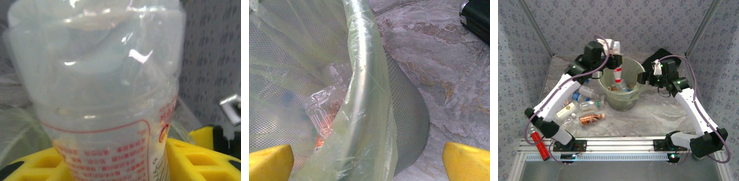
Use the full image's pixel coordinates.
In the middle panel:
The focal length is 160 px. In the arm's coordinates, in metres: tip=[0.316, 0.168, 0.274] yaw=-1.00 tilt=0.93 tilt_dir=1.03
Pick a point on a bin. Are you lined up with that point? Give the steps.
Bin: pixel (361, 94)
Spot straight below the gripper: (368, 151)
Offset right in the picture ≈ 0.014 m (measured in the arm's xy plane; from this camera angle, the point appears left of the landing spot)
Offset up in the picture ≈ 0.024 m
Picture right, in the arm's axes = (cos(yaw), sin(yaw)) = (cos(-1.00), sin(-1.00)) = (0.540, -0.841)
Picture up, in the arm's axes = (-sin(yaw), cos(yaw)) = (0.841, 0.540)
Move = offset right × picture right + offset up × picture up = 0.014 × (0.540, -0.841) + 0.024 × (0.841, 0.540) = (0.028, 0.001) m
New position = tip + move = (0.316, 0.168) + (0.028, 0.001) = (0.344, 0.169) m
Distance to move = √(0.028² + 0.001²) = 0.028 m
Lined up (within 0.02 m)? 0.028 ≥ 0.02, so no
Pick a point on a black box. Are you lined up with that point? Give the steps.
Black box: pixel (483, 12)
Spot straight below the gripper: (368, 151)
Offset right in the picture ≈ 0.112 m
Offset up in the picture ≈ 0.206 m
Picture right, in the arm's axes = (cos(yaw), sin(yaw)) = (cos(-1.00), sin(-1.00)) = (0.540, -0.841)
Picture up, in the arm's axes = (-sin(yaw), cos(yaw)) = (0.841, 0.540)
Move = offset right × picture right + offset up × picture up = 0.112 × (0.540, -0.841) + 0.206 × (0.841, 0.540) = (0.234, 0.017) m
New position = tip + move = (0.316, 0.168) + (0.234, 0.017) = (0.550, 0.185) m
Distance to move = √(0.234² + 0.017²) = 0.235 m
Lined up (within 0.02 m)? 0.235 ≥ 0.02, so no
